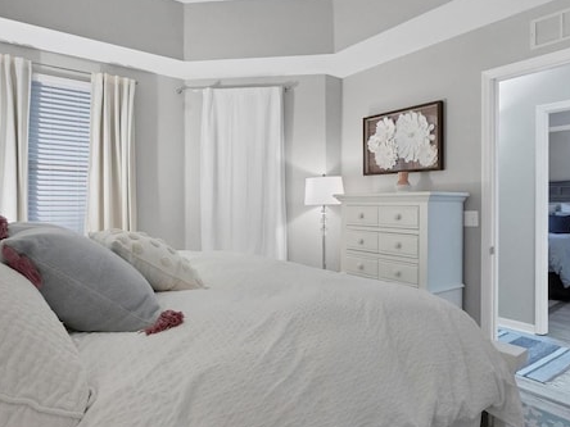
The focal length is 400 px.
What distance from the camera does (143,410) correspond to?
0.73 meters

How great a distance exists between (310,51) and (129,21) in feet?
5.15

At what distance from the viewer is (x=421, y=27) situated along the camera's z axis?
9.48 feet

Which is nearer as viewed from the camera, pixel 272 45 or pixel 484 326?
pixel 484 326

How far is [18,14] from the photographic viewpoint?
9.33ft

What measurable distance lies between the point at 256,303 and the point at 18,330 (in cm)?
67

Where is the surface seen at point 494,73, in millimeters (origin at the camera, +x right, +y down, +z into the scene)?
(1455, -969, 2676)

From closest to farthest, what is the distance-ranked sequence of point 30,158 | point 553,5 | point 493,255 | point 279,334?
point 279,334 < point 553,5 < point 493,255 < point 30,158

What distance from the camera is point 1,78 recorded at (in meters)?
3.11

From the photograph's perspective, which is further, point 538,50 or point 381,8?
point 381,8

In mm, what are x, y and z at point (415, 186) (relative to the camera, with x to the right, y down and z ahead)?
(1081, -225, 3236)

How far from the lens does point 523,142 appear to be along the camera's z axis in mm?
3796

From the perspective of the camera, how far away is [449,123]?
2.98m

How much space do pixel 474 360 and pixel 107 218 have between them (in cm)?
316

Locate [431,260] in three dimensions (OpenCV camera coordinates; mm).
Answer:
(984, 315, 2621)

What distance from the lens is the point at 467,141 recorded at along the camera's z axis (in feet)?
9.39

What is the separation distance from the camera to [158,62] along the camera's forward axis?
12.0 feet

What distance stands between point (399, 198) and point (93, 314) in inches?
84.7

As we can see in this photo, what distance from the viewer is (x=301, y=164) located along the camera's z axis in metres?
3.94

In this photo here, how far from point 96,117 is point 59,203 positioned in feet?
2.67

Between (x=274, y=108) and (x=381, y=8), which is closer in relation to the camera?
(x=381, y=8)

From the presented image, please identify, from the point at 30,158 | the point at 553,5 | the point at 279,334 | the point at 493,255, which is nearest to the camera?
the point at 279,334

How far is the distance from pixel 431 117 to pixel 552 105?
148 cm
